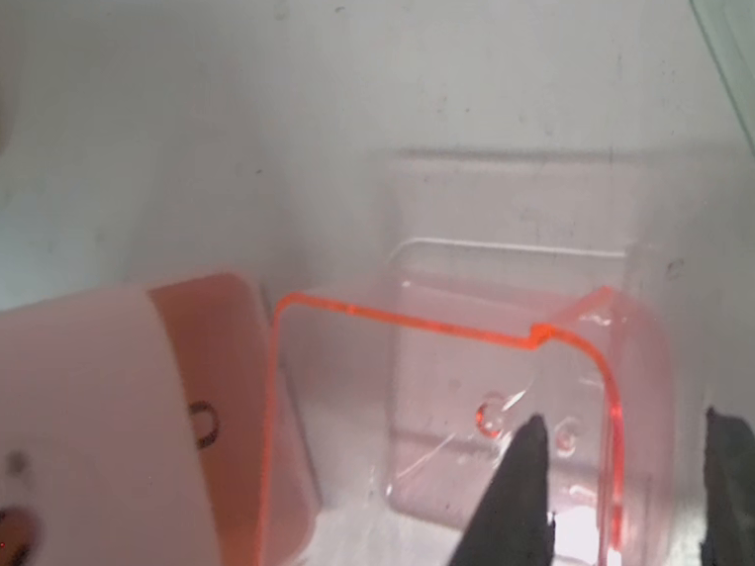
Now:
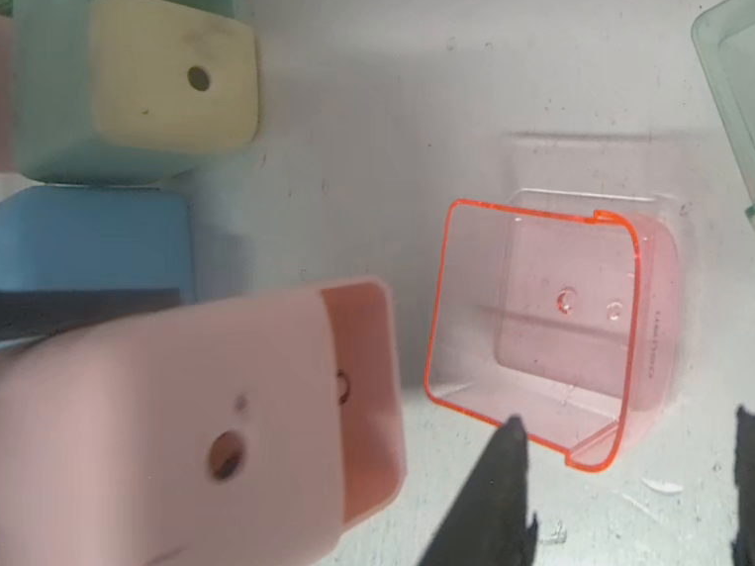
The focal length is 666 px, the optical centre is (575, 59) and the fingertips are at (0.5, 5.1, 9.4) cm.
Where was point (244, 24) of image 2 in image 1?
out of view
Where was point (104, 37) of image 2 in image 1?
out of view
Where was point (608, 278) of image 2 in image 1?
[555, 387]
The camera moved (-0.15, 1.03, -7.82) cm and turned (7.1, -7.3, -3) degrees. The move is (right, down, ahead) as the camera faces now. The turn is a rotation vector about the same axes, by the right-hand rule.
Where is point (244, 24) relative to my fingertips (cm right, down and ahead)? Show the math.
Match in image 1: out of view, so can't triangulate
Estimated depth ≈ 25.9 cm
Right of the camera = (x − centre x) × depth / focal length = (244 − 575) × 25.9 / 666 = -12.9 cm
Down from the camera = (y − centre y) × depth / focal length = (24 − 59) × 25.9 / 666 = -1.4 cm
From the fingertips = (right, down, depth) − fingertips = (-12.9, -1.4, 25.9) − (0.5, 5.1, 9.4) = (-13.4, -6.5, 16.5) cm
Between the fingers? no
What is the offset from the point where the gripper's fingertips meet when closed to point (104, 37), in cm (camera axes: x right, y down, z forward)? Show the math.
Match in image 1: out of view, so can't triangulate
Estimated depth ≈ 21.8 cm
Right of the camera = (x − centre x) × depth / focal length = (104 − 575) × 21.8 / 666 = -15.4 cm
Down from the camera = (y − centre y) × depth / focal length = (37 − 59) × 21.8 / 666 = -0.7 cm
From the fingertips = (right, down, depth) − fingertips = (-15.4, -0.7, 21.8) − (0.5, 5.1, 9.4) = (-15.9, -5.8, 12.4) cm
Between the fingers? no
